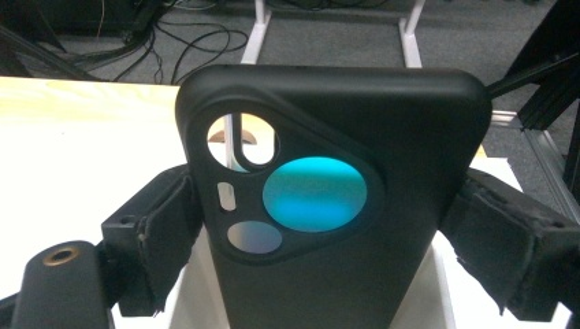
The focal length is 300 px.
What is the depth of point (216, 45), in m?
1.478
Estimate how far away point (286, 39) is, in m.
1.527
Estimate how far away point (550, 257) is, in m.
0.061
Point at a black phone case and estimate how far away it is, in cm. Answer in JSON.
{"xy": [342, 206], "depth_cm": 8.2}
